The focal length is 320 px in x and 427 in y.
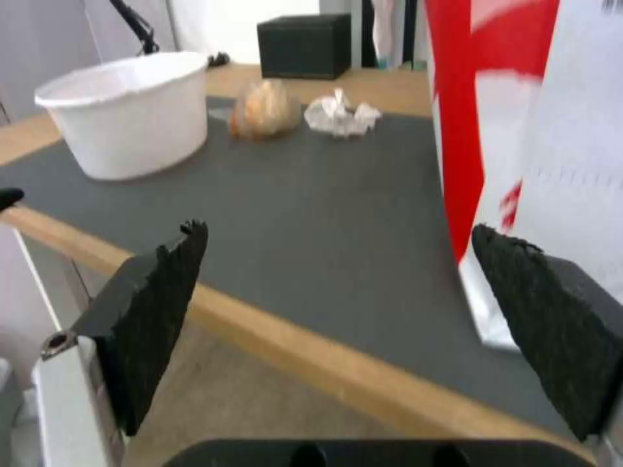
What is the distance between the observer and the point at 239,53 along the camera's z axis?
975mm

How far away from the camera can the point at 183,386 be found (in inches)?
45.94

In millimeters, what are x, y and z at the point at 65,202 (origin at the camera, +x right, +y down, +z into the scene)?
(-314, -30, 398)

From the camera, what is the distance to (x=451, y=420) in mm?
191

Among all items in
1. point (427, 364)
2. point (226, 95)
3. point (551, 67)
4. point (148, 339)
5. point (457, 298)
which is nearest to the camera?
point (148, 339)

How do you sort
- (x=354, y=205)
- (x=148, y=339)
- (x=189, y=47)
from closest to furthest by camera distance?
(x=148, y=339), (x=354, y=205), (x=189, y=47)

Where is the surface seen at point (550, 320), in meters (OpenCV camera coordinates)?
(0.064, 0.018, 0.085)

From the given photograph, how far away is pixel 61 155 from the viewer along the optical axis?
0.52 m

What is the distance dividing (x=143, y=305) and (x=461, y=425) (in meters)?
0.19

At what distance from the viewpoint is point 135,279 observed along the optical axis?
0.277 feet

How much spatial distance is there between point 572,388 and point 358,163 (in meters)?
0.34

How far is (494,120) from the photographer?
0.18 metres

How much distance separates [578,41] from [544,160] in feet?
0.14

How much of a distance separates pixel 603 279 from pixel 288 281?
0.21 meters

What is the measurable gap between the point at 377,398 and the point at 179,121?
38.2cm

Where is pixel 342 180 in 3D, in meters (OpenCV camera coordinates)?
(0.036, -0.047, 0.380)

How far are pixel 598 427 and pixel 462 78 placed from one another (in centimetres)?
16.7

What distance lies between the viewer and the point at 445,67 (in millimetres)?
214

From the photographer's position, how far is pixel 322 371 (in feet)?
0.74

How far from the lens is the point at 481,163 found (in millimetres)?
198

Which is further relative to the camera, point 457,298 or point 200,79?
point 200,79

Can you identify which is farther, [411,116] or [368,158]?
[411,116]

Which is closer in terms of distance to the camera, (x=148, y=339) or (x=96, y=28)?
(x=148, y=339)
